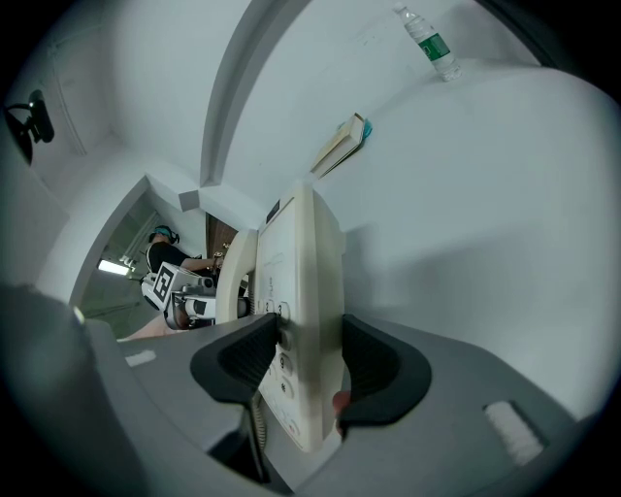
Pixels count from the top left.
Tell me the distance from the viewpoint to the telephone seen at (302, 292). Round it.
3 in.
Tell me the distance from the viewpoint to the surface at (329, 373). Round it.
3 in.
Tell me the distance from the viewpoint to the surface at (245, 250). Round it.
5 in.
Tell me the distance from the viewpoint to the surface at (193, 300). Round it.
7 in.
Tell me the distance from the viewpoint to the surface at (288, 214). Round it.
4 in.
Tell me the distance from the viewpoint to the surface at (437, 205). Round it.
5 in.
